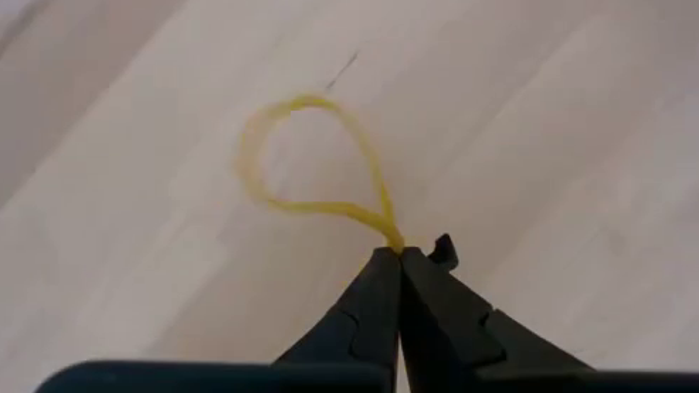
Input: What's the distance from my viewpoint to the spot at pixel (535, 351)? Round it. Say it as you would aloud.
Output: six centimetres
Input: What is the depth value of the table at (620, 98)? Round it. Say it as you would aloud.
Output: twenty-two centimetres
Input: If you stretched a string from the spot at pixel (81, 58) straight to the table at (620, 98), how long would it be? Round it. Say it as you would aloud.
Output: twenty-five centimetres
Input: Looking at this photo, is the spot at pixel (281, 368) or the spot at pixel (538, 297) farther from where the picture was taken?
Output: the spot at pixel (538, 297)
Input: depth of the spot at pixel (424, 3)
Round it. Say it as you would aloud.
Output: twenty-one centimetres
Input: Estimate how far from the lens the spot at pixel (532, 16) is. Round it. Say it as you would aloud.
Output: twenty-one centimetres
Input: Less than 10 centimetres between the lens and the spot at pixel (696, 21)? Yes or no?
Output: no
